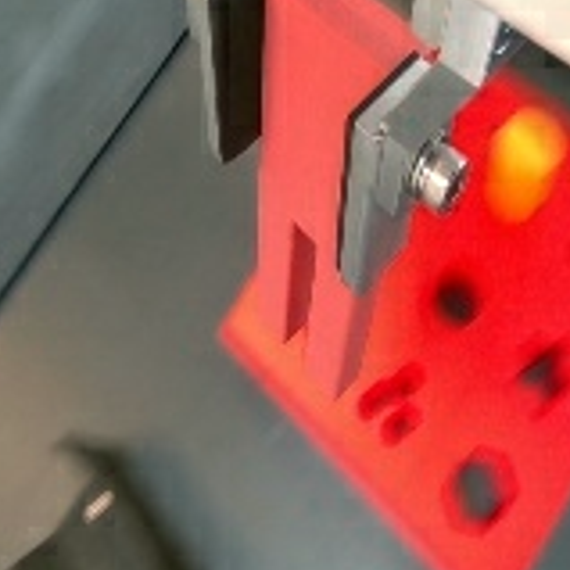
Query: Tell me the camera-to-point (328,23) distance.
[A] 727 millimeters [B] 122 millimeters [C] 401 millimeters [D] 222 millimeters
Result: [B] 122 millimeters
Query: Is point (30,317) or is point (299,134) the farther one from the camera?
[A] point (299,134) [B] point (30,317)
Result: [B] point (30,317)
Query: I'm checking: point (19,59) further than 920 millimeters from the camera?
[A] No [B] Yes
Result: [A] No
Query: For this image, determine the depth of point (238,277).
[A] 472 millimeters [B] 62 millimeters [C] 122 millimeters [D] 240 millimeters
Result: [A] 472 millimeters
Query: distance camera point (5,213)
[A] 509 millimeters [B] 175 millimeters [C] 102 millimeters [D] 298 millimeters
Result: [A] 509 millimeters
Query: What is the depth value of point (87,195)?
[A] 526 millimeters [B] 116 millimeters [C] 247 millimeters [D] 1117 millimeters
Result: [A] 526 millimeters
